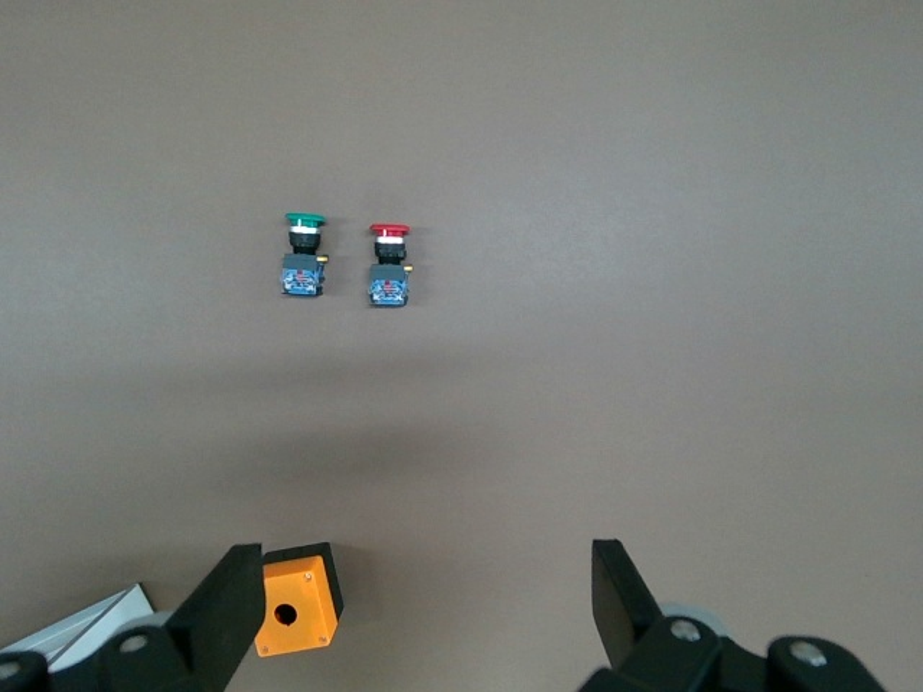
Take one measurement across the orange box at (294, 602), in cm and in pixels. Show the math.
Real size ≈ 9.8 cm
Opposite edges: (286, 550), (303, 651)
Size in the image = √((303 - 286)² + (651 - 550)²) = 102 px
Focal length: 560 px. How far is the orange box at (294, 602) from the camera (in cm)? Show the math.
Distance from the camera = focal length × real size / size in the image = 560 × 9.8 / 102 = 53.8 cm
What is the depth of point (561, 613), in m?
0.599
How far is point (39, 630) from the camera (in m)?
0.603
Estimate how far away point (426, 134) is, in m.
0.545
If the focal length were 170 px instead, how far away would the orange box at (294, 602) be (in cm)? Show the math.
Distance from the camera = focal length × real size / size in the image = 170 × 9.8 / 102 = 16.3 cm
